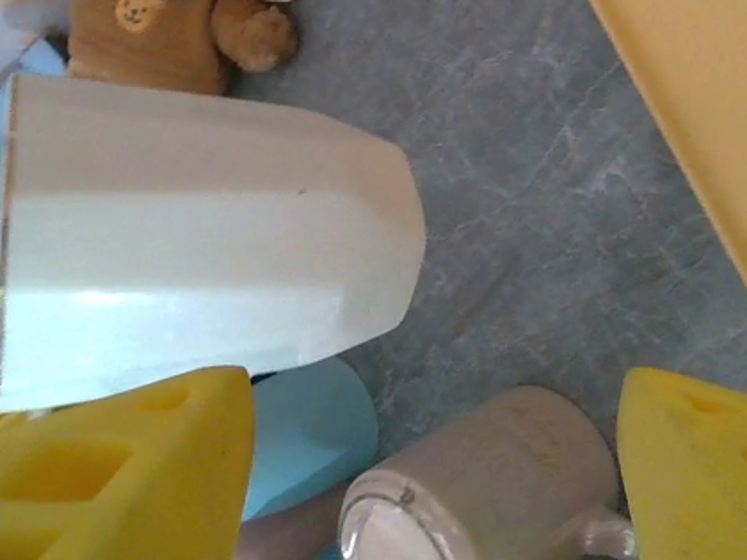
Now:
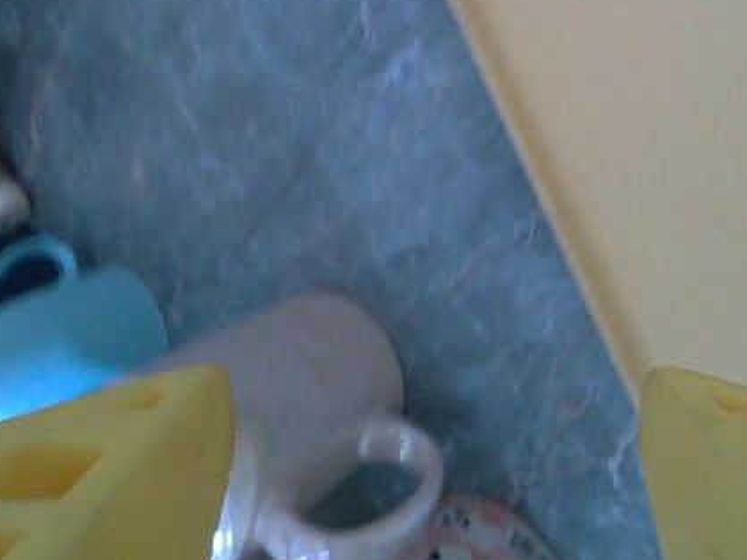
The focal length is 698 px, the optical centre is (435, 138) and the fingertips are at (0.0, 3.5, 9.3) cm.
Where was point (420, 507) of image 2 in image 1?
out of view
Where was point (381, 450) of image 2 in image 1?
[604, 546]
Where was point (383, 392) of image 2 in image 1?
[602, 487]
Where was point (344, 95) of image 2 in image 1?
[549, 203]
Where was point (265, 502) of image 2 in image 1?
out of view
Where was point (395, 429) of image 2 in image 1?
[619, 527]
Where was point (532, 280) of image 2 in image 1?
out of view
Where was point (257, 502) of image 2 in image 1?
out of view
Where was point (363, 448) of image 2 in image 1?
[588, 544]
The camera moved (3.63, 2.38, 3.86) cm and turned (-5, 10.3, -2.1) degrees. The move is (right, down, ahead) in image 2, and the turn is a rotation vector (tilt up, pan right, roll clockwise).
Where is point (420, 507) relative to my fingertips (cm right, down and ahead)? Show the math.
In image 1: out of view, so can't triangulate
Depth by eye ≈ 26.7 cm
Right of the camera ≈ -0.6 cm
Down from the camera ≈ 14.3 cm
Offset = (right, down, depth) - fingertips = (-0.6, 14.3, 26.7) - (0.0, 3.5, 9.3) = (-0.6, 10.8, 17.4) cm
If I closed now, would that point be between the fingertips? no
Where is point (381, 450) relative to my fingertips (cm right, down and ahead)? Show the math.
In image 1: (604, 546)
Lens distortion: small
Without the rotation = (604, 546) rotated by (5, -10.3, 2.1) degrees = (458, 463)
Disparity in x = 458 - 381 = 77 px
Pixels from centre = 458 - 435 = 23 px
Depth = (focal length * move right - pixels from centre * move ahead) / disparity = (698 * 3.63 - 23 * 3.86) / 77 = (2533.74 - 88.78) / 77 = 2444.96 / 77 = 31.8 cm
Right of the camera = (x - centre x) * depth / focal length = (381 - 435) * 31.8 / 698 = -2.5 cm
Down from the camera = (y - centre y) * depth / focal length = (450 - 138) * 31.8 / 698 = 14.2 cm
Offset = (right, down, depth) - fingertips = (-2.5, 14.2, 31.8) - (0.0, 3.5, 9.3) = (-2.5, 10.7, 22.5) cm
If I closed now, would that point be between the fingertips? no
